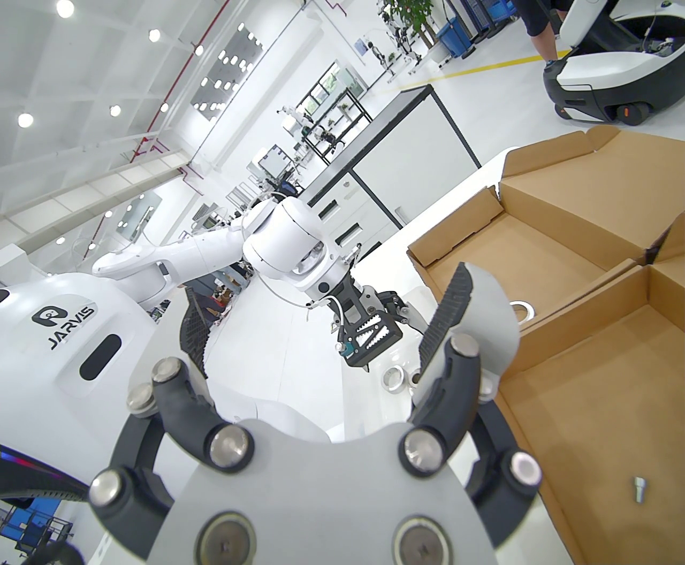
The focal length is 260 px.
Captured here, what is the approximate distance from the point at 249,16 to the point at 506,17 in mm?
4671

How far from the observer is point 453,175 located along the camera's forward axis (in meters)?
0.945

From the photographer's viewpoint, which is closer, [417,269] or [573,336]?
[573,336]

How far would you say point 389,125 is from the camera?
0.853 m

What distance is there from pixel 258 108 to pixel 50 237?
177.97 inches

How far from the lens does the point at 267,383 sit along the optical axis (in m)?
2.416

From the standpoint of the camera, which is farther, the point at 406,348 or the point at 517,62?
the point at 517,62

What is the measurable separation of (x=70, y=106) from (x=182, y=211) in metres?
2.522

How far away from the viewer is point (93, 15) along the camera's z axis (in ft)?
9.878

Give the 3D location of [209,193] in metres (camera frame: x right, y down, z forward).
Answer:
(-2.821, -1.861, 6.144)

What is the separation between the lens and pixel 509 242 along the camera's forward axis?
1.539 ft

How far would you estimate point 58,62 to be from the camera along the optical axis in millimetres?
3097

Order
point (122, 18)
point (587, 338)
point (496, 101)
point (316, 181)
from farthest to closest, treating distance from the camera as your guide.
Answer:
point (122, 18) > point (496, 101) > point (316, 181) > point (587, 338)

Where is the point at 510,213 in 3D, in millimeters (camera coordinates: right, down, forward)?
(375, -120, 505)

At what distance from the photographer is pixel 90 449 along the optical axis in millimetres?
283

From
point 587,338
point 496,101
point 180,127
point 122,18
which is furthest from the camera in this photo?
point 180,127

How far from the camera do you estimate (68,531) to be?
2370mm

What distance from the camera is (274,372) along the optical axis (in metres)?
2.455

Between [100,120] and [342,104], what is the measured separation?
4478 mm

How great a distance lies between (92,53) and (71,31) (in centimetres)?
47.5

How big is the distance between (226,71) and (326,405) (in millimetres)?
6618

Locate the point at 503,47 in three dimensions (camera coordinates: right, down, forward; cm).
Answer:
(216.6, -273.3, 285.6)
